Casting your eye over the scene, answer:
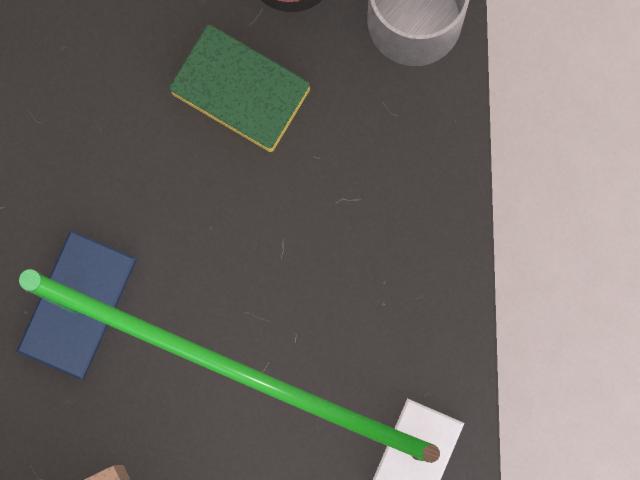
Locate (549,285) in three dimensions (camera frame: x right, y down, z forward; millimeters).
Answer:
(292, 58, 2616)

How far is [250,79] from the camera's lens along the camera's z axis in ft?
5.54

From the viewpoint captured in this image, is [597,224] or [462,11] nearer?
[462,11]

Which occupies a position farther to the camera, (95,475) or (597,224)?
(597,224)

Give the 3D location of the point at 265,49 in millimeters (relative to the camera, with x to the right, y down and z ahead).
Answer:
(-46, -159, 1718)

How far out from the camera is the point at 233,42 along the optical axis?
1.69 meters

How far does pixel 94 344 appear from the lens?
66.12 inches

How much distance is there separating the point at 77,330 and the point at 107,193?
0.12 metres

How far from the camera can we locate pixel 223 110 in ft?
5.54

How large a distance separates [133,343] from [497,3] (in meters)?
1.10

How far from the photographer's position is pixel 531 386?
102.49 inches

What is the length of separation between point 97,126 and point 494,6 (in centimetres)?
104.6

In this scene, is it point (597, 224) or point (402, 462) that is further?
point (597, 224)

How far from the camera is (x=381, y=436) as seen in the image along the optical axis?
4.827 ft

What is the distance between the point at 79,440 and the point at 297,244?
0.24m

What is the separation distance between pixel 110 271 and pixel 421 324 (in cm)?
25.9

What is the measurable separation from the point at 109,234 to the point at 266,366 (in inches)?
6.70

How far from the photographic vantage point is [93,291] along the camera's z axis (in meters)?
1.68

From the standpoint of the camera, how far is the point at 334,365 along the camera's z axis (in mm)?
1690

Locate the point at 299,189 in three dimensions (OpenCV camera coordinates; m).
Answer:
(-0.017, -0.042, 1.705)

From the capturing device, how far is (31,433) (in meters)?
1.69
